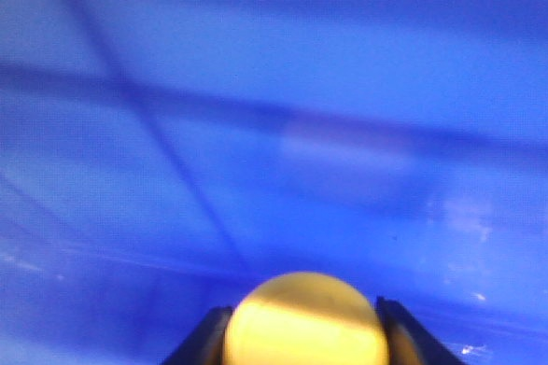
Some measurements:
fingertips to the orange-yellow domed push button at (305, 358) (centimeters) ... 1.1
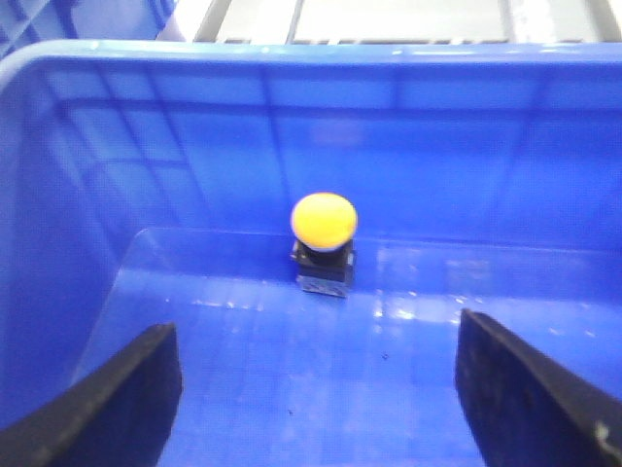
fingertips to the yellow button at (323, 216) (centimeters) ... 17.1
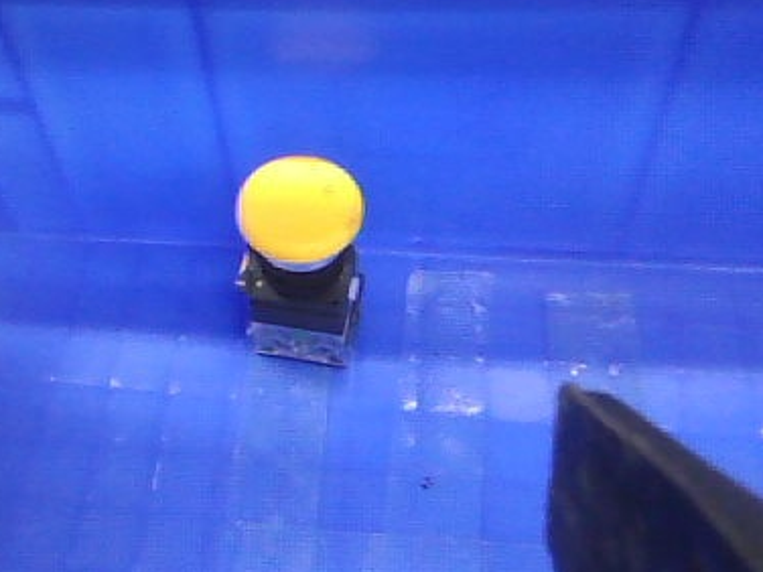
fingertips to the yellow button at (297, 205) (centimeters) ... 18.9
